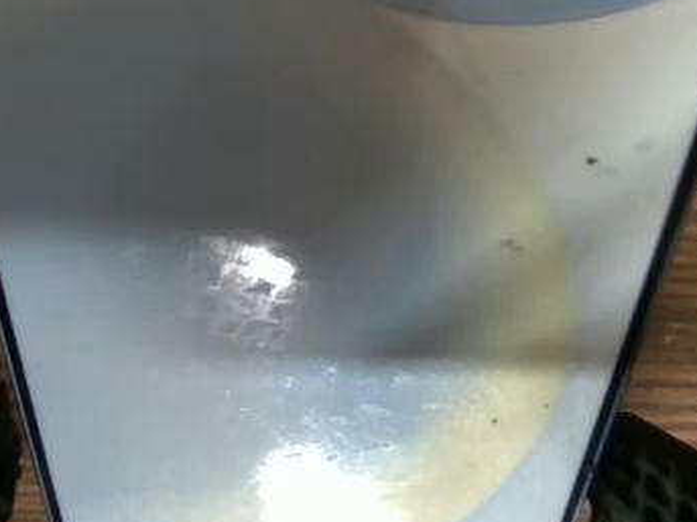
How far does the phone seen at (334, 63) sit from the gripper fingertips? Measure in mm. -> ~56 mm
